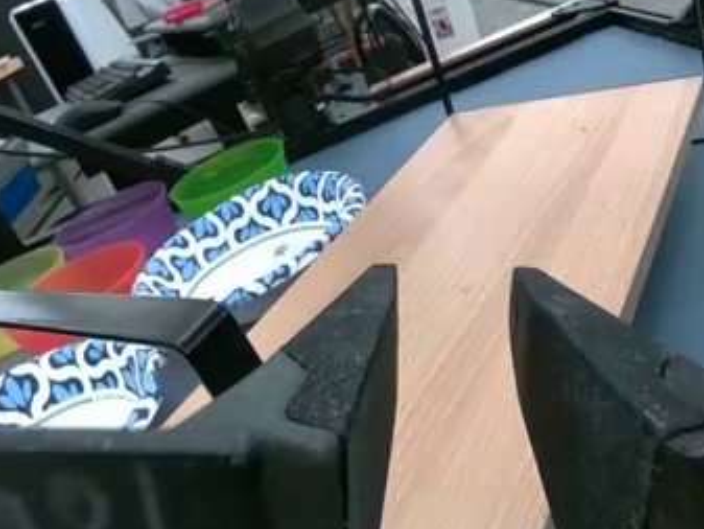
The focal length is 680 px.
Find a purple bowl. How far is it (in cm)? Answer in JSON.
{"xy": [130, 216], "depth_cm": 71.1}
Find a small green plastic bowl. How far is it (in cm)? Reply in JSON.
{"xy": [243, 166], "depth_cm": 71.6}
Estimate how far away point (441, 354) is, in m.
0.32
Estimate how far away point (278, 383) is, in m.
0.07
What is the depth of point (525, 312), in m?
0.09
